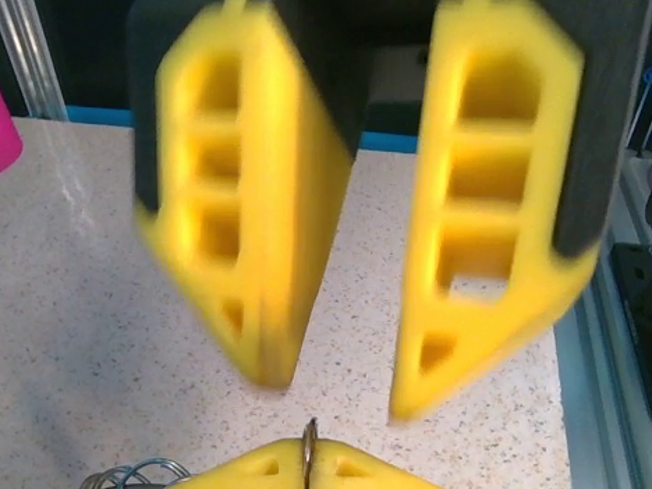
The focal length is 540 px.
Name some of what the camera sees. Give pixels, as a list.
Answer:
- keyring (308, 439)

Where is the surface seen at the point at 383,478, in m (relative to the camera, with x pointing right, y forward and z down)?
(0.008, 0.075, 0.033)

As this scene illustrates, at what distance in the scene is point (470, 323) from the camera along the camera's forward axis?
0.08 metres

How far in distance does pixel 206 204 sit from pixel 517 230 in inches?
1.88

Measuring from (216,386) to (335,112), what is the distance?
11.58 inches

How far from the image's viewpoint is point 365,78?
0.13 m

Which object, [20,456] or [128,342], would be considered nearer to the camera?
[20,456]

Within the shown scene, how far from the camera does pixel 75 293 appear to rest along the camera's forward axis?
44.9cm

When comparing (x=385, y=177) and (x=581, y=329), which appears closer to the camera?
(x=581, y=329)

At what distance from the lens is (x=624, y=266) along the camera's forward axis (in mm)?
465

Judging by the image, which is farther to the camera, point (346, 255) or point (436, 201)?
point (346, 255)

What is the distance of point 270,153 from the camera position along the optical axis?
0.280 feet

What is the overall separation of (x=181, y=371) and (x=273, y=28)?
33.6 centimetres

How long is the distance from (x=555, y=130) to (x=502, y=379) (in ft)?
1.10

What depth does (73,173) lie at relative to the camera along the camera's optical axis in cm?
62.0

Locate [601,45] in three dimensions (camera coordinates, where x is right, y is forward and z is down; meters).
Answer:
(0.034, 0.069, -0.024)

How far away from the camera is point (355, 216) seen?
0.54 m

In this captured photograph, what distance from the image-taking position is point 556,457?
32.7 centimetres
